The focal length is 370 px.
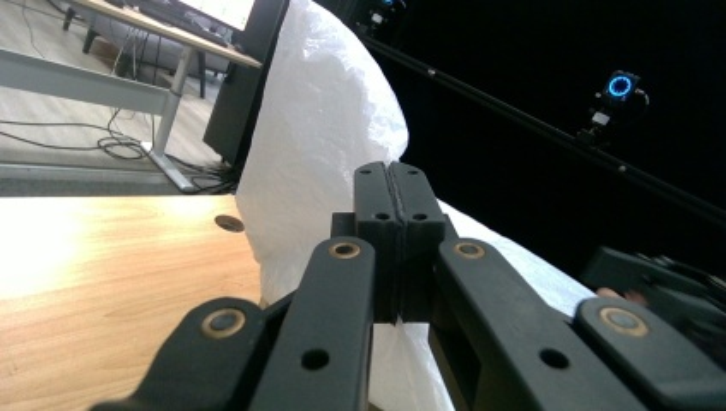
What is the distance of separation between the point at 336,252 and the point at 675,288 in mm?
264

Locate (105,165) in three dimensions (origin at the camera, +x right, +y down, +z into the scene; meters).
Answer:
(-1.212, -0.190, 1.736)

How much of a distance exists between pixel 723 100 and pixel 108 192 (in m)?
2.126

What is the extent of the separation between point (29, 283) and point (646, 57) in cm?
139.4

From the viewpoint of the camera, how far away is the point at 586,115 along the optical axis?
112.0cm

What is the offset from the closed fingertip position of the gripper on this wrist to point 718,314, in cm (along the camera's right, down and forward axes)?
(19.8, 6.7, 10.3)

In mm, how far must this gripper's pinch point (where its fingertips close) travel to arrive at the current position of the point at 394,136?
46

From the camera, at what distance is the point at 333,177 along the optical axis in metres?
0.154

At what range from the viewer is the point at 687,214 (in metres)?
1.003

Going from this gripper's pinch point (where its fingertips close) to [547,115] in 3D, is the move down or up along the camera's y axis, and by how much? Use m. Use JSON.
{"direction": "up", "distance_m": 0.282}

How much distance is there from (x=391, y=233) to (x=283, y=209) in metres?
0.097

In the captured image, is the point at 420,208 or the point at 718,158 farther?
the point at 718,158

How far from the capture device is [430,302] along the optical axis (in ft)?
0.294

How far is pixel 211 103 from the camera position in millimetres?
3378

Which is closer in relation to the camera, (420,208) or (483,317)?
(483,317)

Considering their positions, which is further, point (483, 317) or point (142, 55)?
point (142, 55)

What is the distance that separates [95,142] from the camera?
186.6 centimetres

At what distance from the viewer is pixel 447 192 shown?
1354 millimetres

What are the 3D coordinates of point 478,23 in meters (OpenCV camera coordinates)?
(0.402, -0.633, 1.281)

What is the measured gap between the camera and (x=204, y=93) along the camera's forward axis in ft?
11.485

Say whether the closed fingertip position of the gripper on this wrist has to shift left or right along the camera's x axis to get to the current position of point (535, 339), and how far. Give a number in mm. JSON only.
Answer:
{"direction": "right", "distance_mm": 21}

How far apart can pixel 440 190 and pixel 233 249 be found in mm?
967

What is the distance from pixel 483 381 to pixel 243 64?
1.829 metres

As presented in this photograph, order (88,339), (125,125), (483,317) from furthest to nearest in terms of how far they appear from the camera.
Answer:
(125,125) → (88,339) → (483,317)

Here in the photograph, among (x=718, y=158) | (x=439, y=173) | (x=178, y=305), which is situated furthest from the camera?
(x=439, y=173)

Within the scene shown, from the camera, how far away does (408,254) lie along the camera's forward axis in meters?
0.089

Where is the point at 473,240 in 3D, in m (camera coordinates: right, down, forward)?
(0.025, 0.008, 0.083)
